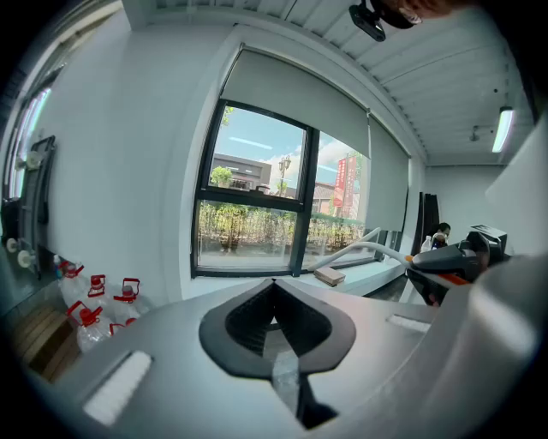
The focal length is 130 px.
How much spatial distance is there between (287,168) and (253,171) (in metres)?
0.294

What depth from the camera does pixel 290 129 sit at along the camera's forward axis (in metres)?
1.044

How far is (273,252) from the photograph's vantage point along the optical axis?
1.150 metres

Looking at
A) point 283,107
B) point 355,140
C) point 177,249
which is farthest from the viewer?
point 355,140

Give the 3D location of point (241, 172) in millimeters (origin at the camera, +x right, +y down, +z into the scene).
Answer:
(-250, -338, 955)

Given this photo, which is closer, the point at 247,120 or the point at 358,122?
the point at 247,120

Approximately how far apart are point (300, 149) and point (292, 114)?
313mm

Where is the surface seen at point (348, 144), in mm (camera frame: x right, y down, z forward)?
(771, -749, 1139)

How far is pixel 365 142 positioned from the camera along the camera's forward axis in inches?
48.65

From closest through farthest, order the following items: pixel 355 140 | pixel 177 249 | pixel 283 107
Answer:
pixel 177 249 → pixel 283 107 → pixel 355 140

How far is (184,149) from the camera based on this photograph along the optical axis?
0.530 meters

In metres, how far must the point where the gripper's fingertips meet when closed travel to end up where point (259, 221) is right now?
0.965

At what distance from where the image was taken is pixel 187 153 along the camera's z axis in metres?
0.539

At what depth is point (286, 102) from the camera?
2.884 ft

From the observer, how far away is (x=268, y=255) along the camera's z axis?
113.7 centimetres

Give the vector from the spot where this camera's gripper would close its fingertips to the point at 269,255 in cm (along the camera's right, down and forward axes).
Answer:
(-5.5, 30.0, 103.0)

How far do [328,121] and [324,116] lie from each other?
0.210 feet

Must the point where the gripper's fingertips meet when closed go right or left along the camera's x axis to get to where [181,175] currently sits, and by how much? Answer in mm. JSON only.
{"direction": "left", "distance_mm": 467}

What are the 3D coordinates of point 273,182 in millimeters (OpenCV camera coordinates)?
(-7, -285, 1051)

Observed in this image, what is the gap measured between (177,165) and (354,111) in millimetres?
1866

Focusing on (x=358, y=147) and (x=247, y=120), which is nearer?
(x=247, y=120)

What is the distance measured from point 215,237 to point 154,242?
466 millimetres

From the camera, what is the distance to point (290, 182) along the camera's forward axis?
3.618 feet

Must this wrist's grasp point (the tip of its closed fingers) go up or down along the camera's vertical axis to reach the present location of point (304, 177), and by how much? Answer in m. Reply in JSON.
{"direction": "up", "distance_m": 0.396}

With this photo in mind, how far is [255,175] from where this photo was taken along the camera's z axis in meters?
0.994

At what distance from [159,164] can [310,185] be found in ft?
3.454

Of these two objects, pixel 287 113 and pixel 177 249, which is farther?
pixel 287 113
